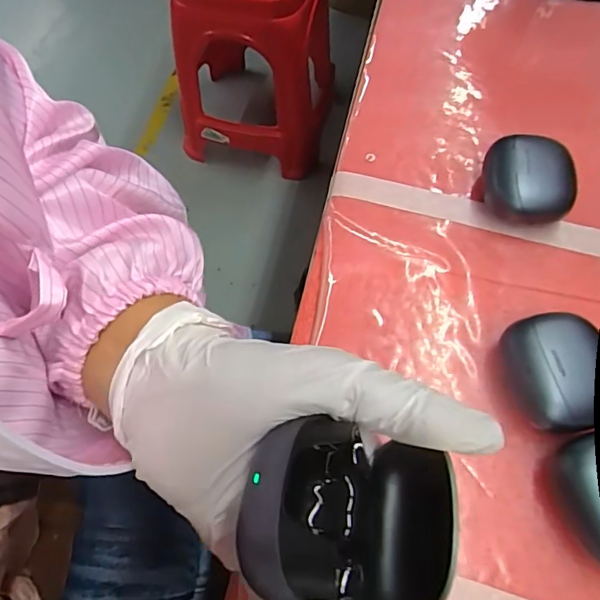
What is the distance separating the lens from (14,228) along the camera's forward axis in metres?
0.174

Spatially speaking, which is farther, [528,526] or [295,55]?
[295,55]

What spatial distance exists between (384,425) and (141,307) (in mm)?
106

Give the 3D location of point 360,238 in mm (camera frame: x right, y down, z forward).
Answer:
(36, -37, 304)

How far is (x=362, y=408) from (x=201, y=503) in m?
0.070

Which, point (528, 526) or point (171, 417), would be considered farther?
point (528, 526)

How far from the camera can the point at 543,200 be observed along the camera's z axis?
0.288m

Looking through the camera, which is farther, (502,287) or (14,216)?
(502,287)

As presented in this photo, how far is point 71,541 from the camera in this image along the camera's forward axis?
0.265m

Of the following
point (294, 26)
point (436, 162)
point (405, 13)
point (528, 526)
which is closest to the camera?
point (528, 526)

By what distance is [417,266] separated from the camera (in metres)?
0.291

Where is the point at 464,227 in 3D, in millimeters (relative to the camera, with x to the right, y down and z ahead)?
(99, -43, 304)

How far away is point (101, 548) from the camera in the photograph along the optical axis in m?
0.273

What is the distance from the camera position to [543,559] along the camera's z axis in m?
0.225

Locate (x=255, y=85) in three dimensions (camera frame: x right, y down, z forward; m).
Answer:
(-0.130, -0.630, 1.487)

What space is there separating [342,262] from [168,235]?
4.26 inches

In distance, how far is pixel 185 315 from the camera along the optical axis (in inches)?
7.37

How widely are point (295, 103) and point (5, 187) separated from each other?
105.4cm

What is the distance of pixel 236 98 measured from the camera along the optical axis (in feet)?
4.909

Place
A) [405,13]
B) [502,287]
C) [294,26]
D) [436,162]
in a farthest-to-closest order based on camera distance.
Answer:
1. [294,26]
2. [405,13]
3. [436,162]
4. [502,287]

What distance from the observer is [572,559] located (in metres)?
0.226

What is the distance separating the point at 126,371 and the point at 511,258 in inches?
8.79

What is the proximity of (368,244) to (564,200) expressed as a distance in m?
0.112
